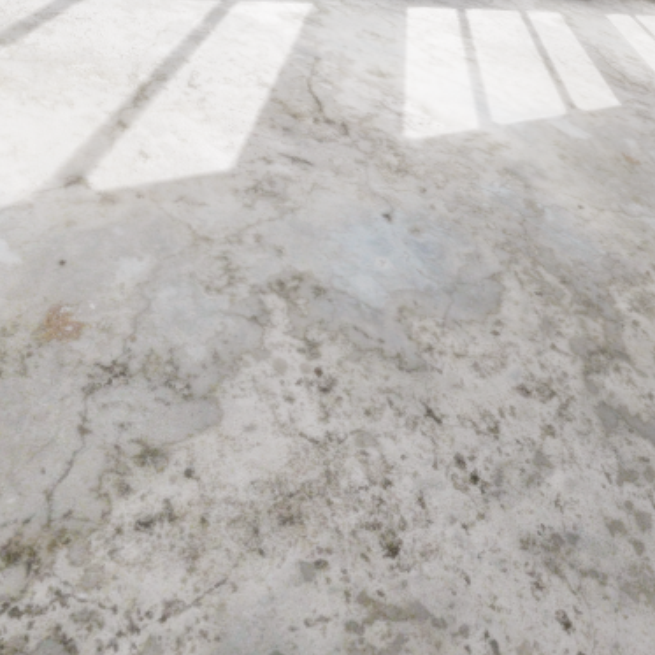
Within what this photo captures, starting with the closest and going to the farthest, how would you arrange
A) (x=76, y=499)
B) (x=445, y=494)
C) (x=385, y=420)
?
(x=76, y=499) → (x=445, y=494) → (x=385, y=420)

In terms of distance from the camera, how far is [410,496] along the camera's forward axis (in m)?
1.88

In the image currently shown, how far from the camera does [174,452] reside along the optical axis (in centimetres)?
170

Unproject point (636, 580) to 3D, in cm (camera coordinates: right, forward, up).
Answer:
(97, 195, -80)

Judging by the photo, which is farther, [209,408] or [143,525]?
[209,408]

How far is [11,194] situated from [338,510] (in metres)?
1.80

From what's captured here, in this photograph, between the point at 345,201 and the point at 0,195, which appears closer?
the point at 0,195

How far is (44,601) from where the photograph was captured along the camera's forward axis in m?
1.33

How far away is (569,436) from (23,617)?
1.94 metres

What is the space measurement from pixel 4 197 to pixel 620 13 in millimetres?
10134

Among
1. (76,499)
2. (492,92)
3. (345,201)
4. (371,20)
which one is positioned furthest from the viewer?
(371,20)

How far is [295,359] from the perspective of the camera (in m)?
2.11

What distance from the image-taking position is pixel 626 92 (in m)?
5.97

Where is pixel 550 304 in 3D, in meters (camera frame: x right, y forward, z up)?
(1.08, 2.88, 0.12)

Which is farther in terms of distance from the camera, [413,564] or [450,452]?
[450,452]

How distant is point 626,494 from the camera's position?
2189mm

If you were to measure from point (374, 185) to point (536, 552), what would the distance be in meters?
2.01

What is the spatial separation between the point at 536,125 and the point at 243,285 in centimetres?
334

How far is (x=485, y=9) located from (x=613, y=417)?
6076mm

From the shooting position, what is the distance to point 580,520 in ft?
6.69

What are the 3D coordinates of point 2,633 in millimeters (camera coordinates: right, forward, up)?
(-752, 1263, -700)

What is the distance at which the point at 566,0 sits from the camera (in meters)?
8.59

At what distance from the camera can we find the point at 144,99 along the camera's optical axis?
304cm
